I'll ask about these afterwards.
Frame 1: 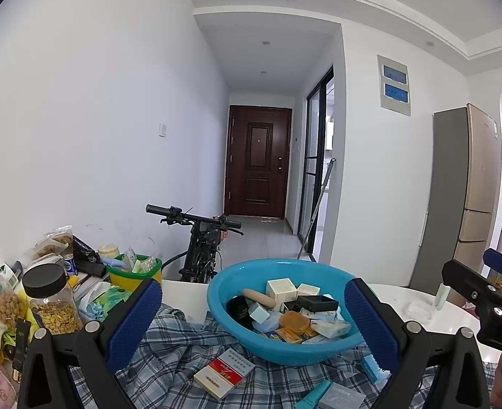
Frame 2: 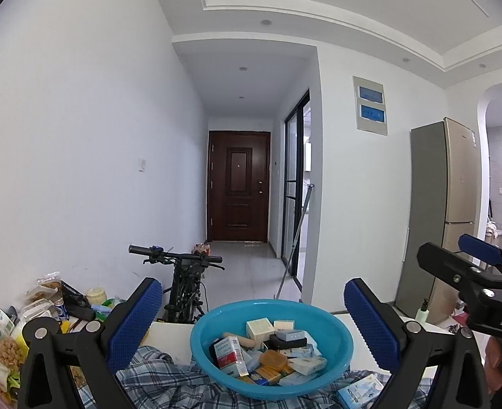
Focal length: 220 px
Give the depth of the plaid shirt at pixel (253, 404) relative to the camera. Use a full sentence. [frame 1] The distance between the lens and the plaid shirt at pixel (253, 404) is 8.9 in.
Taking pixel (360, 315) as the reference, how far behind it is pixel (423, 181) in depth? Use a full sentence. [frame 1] Taking pixel (360, 315) as the reference, pixel (423, 181) is farther away by 55.3 in.
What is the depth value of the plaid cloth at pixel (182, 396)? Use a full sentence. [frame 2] Along the camera's viewing axis, the plaid cloth at pixel (182, 396) is 11.1 in out.
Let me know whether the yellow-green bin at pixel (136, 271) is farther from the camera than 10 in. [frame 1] Yes.
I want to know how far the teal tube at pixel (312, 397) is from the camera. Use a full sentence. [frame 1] The camera depth at the teal tube at pixel (312, 397) is 8.9 in.
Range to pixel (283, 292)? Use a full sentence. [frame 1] Seen from the camera, pixel (283, 292) lies at a depth of 18.3 in.
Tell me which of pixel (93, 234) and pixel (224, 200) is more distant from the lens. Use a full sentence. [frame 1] Comparing pixel (224, 200) and pixel (93, 234), the more distant object is pixel (224, 200).
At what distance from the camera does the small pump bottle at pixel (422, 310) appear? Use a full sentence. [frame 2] Looking through the camera, the small pump bottle at pixel (422, 310) is about 17.2 in away.
